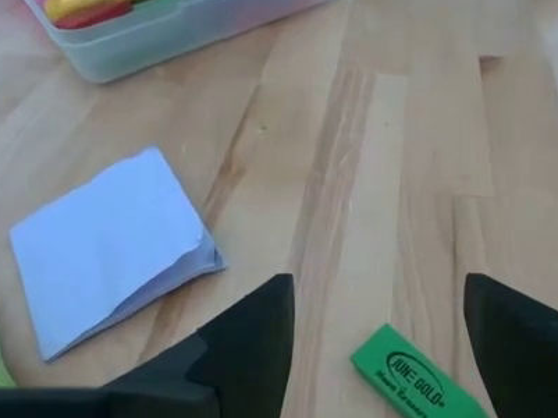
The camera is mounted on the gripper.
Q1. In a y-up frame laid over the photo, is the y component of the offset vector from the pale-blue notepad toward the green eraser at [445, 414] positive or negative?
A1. Negative

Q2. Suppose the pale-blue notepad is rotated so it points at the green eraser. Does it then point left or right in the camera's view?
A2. Right

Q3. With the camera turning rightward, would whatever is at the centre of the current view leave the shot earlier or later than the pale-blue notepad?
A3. Later

